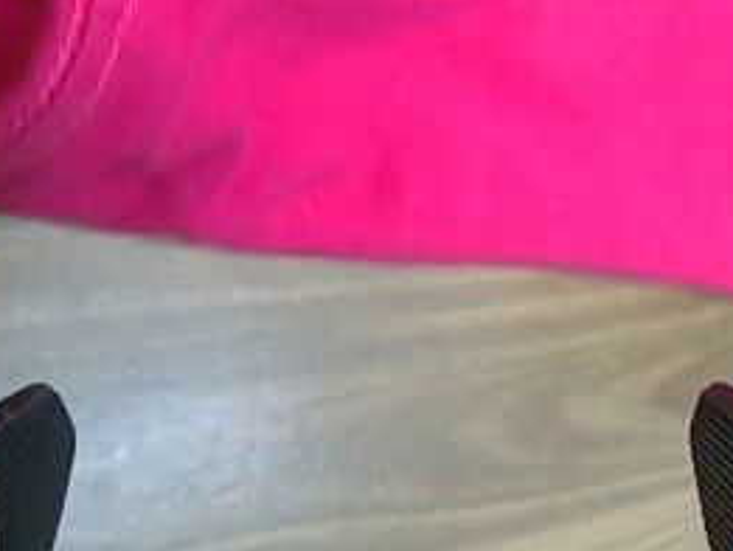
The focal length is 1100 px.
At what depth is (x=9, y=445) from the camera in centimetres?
13.2

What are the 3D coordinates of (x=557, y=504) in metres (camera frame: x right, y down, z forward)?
(0.048, 0.058, 0.276)

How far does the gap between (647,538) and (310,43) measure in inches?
7.31

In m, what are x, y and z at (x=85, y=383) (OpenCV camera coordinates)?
(-0.047, 0.018, 0.188)

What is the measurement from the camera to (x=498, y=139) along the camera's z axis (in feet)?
0.751

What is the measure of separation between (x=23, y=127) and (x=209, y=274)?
0.230 feet

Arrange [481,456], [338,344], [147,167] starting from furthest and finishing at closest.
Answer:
1. [481,456]
2. [338,344]
3. [147,167]

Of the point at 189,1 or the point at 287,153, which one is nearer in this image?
the point at 189,1

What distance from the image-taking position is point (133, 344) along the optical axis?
0.632ft

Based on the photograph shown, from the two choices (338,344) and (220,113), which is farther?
(338,344)

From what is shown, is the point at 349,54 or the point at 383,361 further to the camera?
the point at 383,361

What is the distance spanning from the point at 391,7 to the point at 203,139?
1.90 inches

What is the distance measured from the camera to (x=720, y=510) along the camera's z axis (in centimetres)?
13.8

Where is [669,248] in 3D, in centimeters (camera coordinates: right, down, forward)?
(8.0, -0.7, 28.5)

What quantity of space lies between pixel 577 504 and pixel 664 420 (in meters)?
0.040

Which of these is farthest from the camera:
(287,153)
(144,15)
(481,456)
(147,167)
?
(481,456)

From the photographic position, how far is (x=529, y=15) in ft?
0.747

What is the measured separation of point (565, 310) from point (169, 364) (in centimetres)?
10.9

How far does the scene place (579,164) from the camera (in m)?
0.251

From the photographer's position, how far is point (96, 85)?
0.137 meters

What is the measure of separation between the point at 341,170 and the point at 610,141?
85 mm

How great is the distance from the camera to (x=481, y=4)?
0.217 meters

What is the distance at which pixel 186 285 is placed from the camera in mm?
198
